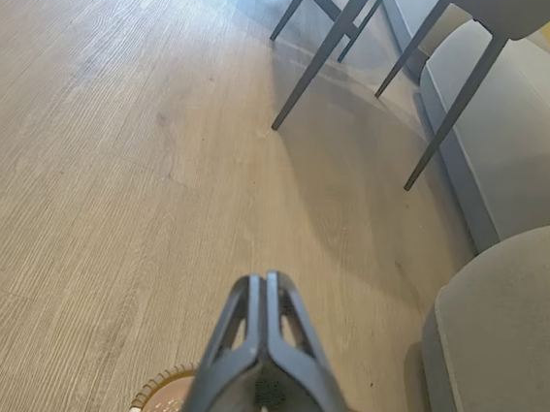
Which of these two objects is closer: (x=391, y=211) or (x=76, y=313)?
(x=76, y=313)

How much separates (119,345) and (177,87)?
2.084 feet

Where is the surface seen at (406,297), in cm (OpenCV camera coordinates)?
(25.5, 17.7, 91.2)

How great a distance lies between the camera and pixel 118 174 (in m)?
0.78

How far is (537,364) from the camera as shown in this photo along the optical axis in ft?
1.76

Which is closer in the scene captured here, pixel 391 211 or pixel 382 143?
pixel 391 211

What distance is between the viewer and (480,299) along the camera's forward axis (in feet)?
2.16

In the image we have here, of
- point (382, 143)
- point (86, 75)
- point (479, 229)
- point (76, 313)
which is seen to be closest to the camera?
point (76, 313)

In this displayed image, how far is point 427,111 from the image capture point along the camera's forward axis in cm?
161.1

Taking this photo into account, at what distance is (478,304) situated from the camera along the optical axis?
65.5 centimetres

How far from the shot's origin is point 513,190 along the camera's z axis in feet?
3.52

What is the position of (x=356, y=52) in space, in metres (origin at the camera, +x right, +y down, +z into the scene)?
(0.295, -0.560, 1.752)

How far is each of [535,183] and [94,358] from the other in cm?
93.5

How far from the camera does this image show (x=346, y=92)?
1.46 m

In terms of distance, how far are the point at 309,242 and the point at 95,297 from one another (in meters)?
0.41

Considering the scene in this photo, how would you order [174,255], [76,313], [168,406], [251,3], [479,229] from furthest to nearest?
[251,3], [479,229], [174,255], [76,313], [168,406]

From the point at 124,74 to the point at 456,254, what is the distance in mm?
842

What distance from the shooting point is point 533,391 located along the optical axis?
20.73 inches

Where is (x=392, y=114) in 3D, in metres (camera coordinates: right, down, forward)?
(0.369, -0.289, 1.511)

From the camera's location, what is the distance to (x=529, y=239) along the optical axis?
0.65m

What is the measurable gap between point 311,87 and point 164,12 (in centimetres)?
44.3

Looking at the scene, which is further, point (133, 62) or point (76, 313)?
point (133, 62)

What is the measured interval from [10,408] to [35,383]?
0.04m
